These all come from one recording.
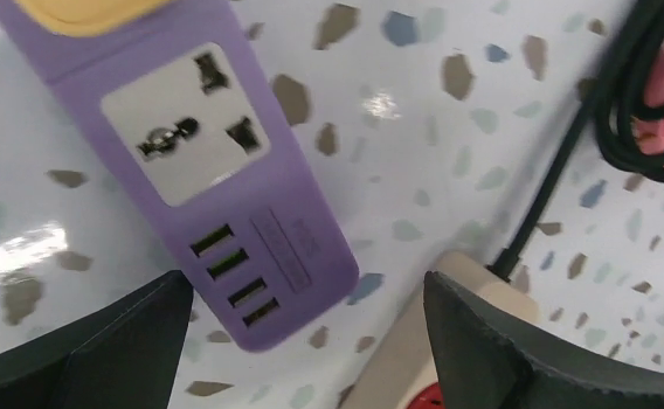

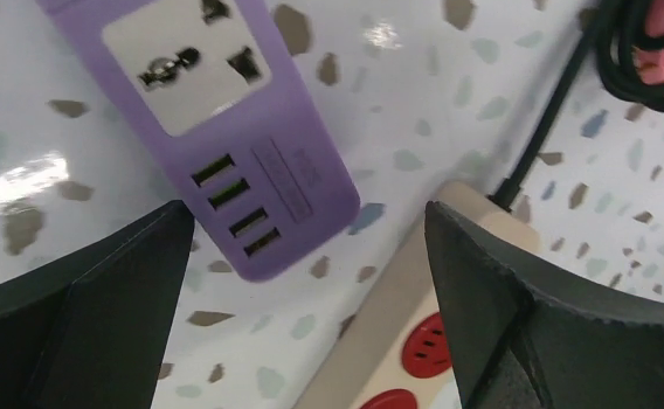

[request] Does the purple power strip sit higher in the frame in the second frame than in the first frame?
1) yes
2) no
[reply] 1
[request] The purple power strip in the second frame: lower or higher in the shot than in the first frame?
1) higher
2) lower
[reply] 1
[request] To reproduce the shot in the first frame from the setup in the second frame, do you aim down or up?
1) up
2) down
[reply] 1
